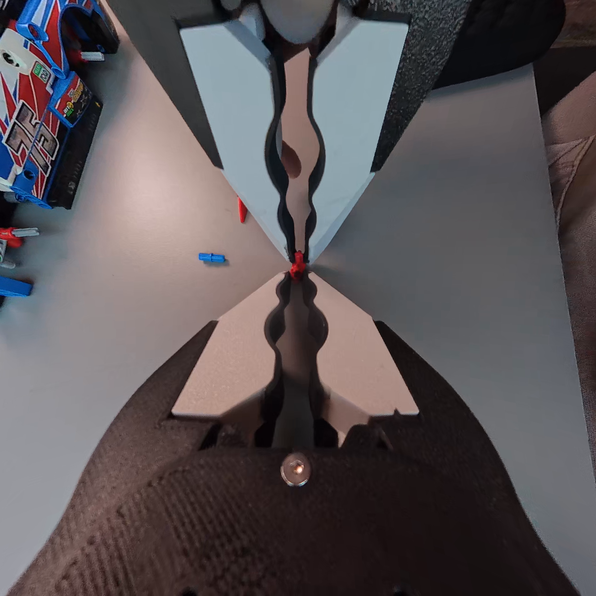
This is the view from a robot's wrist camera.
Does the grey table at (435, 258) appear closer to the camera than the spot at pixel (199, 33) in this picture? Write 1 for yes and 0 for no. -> 0
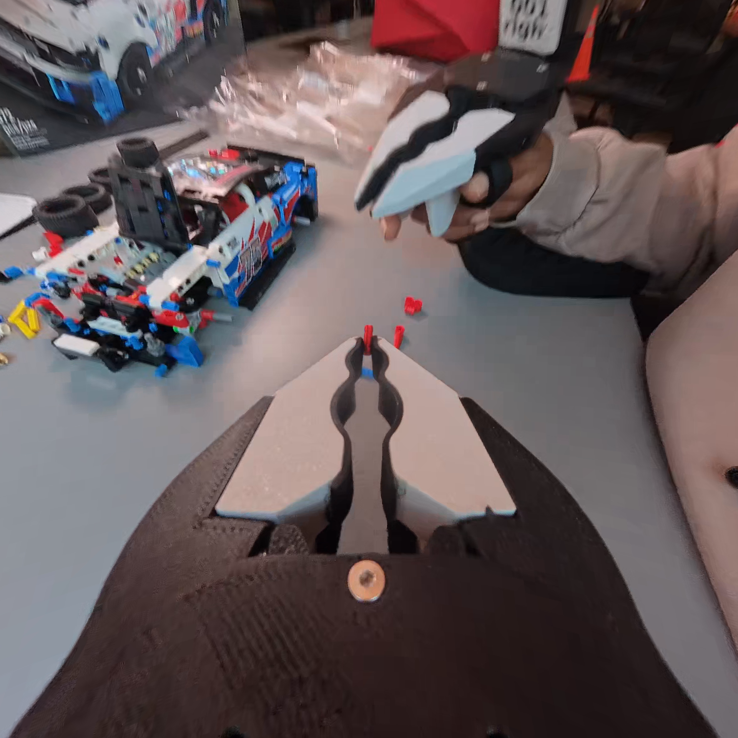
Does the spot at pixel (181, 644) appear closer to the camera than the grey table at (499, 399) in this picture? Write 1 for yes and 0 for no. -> 1
